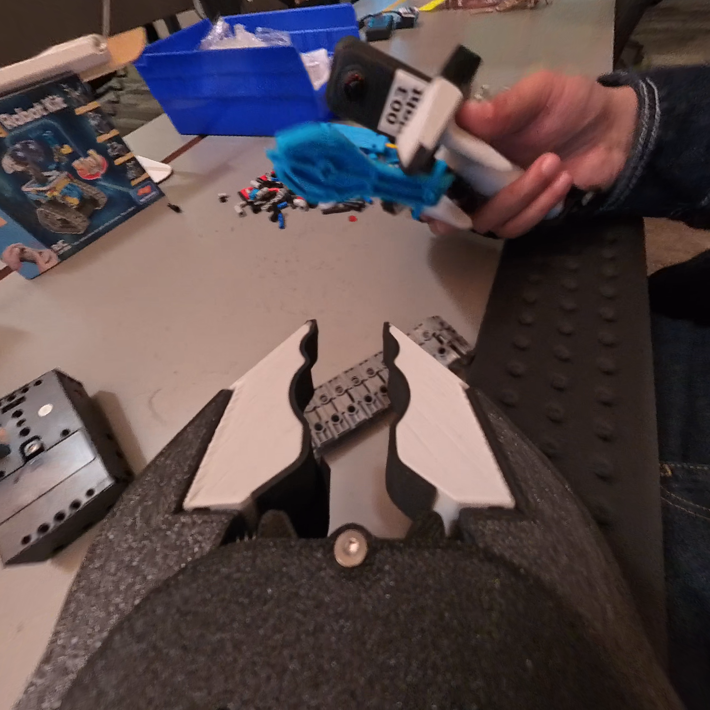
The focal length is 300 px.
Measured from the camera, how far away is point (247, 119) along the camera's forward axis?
457 mm

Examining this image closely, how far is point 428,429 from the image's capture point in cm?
8.0

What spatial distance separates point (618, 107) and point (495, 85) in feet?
1.31

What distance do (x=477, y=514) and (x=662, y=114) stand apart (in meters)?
0.30

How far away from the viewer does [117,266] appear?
32.4 cm

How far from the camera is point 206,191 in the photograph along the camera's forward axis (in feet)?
1.29

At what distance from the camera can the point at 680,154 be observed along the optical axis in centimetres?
20.6

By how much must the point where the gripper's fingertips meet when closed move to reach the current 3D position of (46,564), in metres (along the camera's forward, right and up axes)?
(0.018, -0.177, -0.135)

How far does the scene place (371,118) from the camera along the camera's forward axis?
0.24 metres

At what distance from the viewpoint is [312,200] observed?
0.409ft

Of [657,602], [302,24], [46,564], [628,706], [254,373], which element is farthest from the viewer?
[302,24]

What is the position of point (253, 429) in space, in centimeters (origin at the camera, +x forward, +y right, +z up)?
(7.9, -2.7, -2.0)

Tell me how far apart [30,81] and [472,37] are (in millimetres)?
795

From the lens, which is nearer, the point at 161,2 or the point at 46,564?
the point at 46,564

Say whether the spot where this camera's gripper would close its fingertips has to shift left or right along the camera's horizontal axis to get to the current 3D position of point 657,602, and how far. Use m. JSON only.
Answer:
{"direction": "right", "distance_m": 0.123}

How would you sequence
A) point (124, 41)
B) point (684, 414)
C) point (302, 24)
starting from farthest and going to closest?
point (302, 24) → point (124, 41) → point (684, 414)

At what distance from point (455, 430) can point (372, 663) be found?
2.01 inches

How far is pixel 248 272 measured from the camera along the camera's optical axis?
29.5cm

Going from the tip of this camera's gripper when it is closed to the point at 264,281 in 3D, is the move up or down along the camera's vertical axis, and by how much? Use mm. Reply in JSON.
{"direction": "up", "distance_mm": 56}

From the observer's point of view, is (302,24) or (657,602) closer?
(657,602)

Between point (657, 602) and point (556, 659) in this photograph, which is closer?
point (556, 659)

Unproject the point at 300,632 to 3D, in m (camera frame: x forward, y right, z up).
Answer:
(0.042, -0.008, -0.039)

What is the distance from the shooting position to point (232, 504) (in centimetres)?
6.2

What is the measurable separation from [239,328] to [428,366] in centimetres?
19.9

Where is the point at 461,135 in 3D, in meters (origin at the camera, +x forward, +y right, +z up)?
(0.151, 0.054, 0.111)

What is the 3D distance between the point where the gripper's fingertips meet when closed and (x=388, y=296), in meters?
0.12

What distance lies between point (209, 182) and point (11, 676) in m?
0.47
